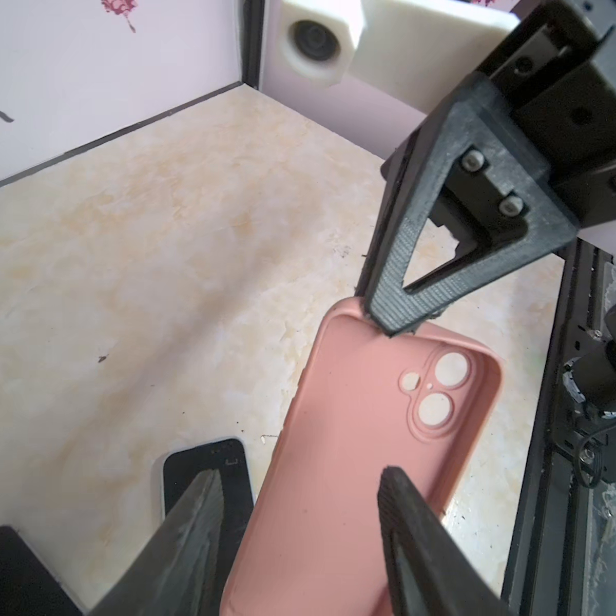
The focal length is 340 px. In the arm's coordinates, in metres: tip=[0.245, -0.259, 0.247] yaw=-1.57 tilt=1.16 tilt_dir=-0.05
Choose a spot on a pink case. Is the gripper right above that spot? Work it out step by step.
Pink case: pixel (310, 557)
Spot straight below the gripper: (274, 528)
Offset right in the image ≈ 0.016 m
Offset up in the image ≈ -0.008 m
Image right, in the arm's axes = (cos(yaw), sin(yaw)) = (cos(-1.57), sin(-1.57)) = (0.001, -1.000)
Image up, in the arm's axes = (-sin(yaw), cos(yaw)) = (1.000, 0.001)
Move = offset right * image right + offset up * image up = 0.016 * (0.001, -1.000) + (-0.008) * (1.000, 0.001) = (-0.008, -0.016) m
Goal = tip + move = (0.245, -0.259) + (-0.008, -0.016) = (0.237, -0.275) m
Length of the move = sqrt((-0.008)^2 + (-0.016)^2) = 0.018 m
Lined up (within 0.02 m)? 0.018 < 0.02, so yes
